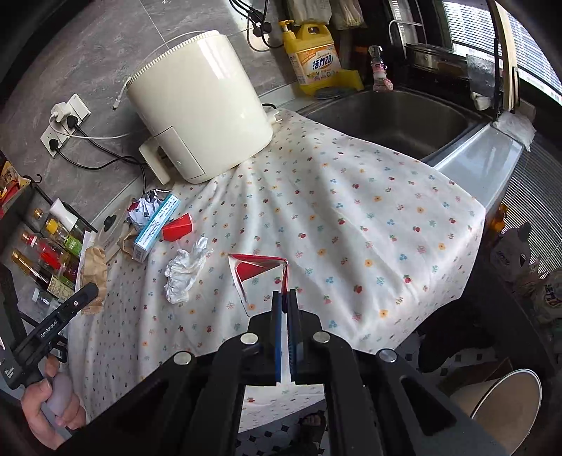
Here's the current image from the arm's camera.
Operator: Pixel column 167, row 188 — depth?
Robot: Estimated at 43.7 cm.
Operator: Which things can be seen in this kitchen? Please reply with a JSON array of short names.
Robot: ["cream appliance with a handle", "yellow detergent bottle", "sink", "patterned tablecloth", "small red box", "blue and white box", "crumpled white tissue", "bottles", "wall sockets", "black gripper", "hand"]
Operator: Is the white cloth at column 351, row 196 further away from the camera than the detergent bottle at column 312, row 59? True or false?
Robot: False
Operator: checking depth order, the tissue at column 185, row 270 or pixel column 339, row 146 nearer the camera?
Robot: It looks like the tissue at column 185, row 270 is nearer.
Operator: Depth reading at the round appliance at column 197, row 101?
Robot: Roughly 26.7 cm from the viewpoint.
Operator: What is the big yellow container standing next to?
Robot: The yellow container is standing next to the sink, against the wall.
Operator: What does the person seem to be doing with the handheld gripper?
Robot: Picking up crumpled litter from the counter
